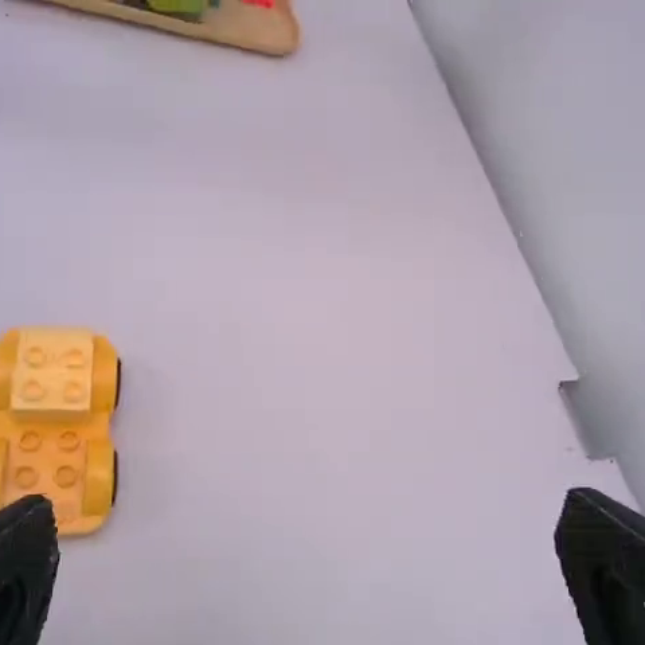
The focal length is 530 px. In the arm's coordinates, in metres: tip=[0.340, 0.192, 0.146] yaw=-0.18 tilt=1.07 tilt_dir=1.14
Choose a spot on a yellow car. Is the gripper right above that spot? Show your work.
Yellow car: pixel (50, 376)
Going straight down, the gripper lands at: (144, 606)
Gap right in the image ≈ -0.060 m
Gap up in the image ≈ 0.085 m
Image right, in the arm's axes = (cos(yaw), sin(yaw)) = (cos(-0.18), sin(-0.18)) = (0.984, -0.179)
Image up, in the arm's axes = (-sin(yaw), cos(yaw)) = (0.179, 0.984)
Move = gap right · image right + gap up · image up = -0.060 · (0.984, -0.179) + 0.085 · (0.179, 0.984) = (-0.044, 0.094) m
Goal = tip + move = (0.340, 0.192) + (-0.044, 0.094) = (0.296, 0.286) m
Length of the move = √((-0.044)² + 0.094²) = 0.104 m
Lined up (within 0.02 m)? 0.104 ≥ 0.02, so no
